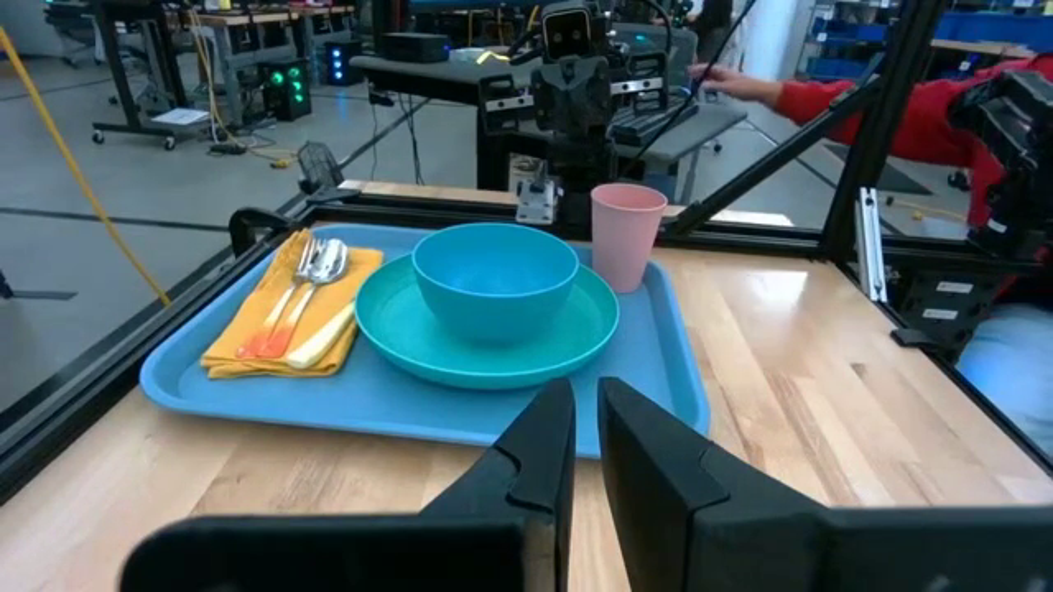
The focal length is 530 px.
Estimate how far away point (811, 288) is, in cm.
64.7
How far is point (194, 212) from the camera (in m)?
2.787
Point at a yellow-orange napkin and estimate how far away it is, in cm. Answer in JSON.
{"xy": [227, 367], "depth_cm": 43.4}
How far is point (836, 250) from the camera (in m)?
0.707
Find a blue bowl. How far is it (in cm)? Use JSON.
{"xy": [496, 270], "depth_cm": 53.0}
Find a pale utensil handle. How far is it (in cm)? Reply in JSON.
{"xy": [316, 346], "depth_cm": 45.4}
